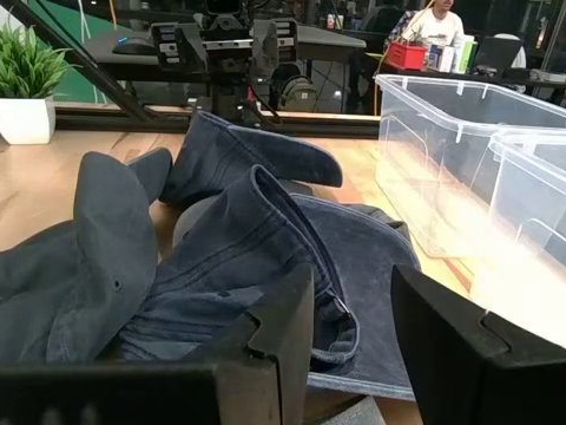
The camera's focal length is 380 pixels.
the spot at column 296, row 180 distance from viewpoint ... 45 centimeters
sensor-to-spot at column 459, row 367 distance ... 6 centimeters
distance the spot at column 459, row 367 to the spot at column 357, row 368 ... 18 centimeters
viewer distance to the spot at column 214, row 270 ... 28 centimeters
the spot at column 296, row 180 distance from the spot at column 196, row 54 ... 20 centimeters
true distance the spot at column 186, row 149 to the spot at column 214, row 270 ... 16 centimeters
